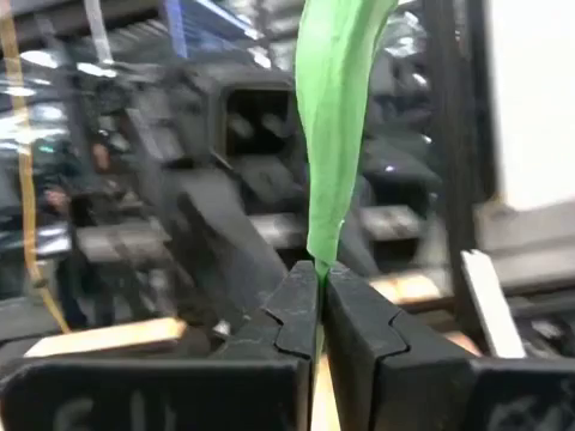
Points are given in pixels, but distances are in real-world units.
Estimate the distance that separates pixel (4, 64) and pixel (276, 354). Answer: The straight-line distance between pixel (4, 64) and pixel (276, 354) is 3.75 m.
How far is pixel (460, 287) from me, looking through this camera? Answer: Pixel (460, 287) lies at roughly 0.50 m from the camera.
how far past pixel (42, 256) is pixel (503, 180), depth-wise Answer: Relative to the camera, pixel (503, 180) is deeper than pixel (42, 256) by 1.23 m.
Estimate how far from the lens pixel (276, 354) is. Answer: From the lens, pixel (276, 354) is about 0.06 m away.
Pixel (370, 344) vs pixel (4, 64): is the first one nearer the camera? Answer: yes
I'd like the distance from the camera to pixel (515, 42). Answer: Looking through the camera, pixel (515, 42) is about 2.69 m away.
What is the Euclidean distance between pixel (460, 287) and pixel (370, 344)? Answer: The Euclidean distance from pixel (460, 287) to pixel (370, 344) measures 0.48 m.
